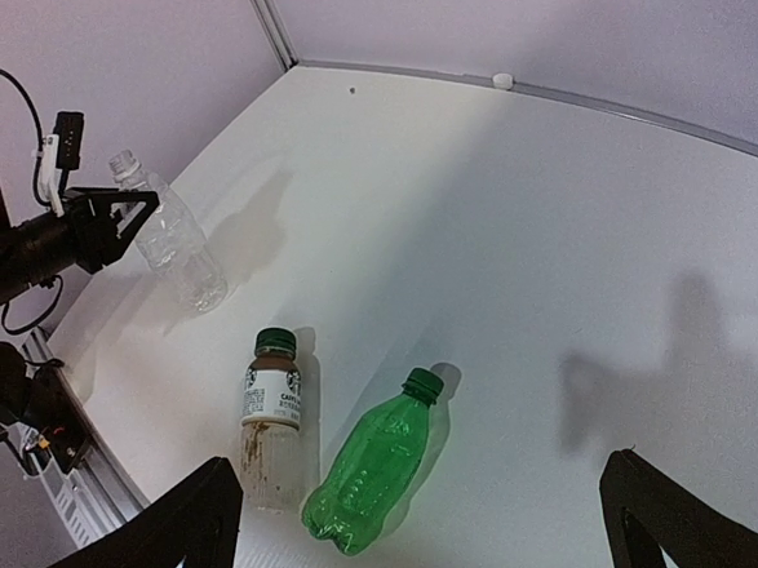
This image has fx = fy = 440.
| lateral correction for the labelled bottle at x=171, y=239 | left |
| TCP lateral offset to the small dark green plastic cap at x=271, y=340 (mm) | 134 to the left |
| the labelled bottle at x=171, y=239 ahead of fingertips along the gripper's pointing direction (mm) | 337 |
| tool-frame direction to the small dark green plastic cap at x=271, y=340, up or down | down |
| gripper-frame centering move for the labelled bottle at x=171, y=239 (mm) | 264 to the left and 71 down |
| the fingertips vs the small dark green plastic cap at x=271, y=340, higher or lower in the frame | lower |
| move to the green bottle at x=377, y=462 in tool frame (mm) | 28 to the left, 177 down and 151 forward |
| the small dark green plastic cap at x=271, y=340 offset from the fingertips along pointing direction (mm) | 266 |
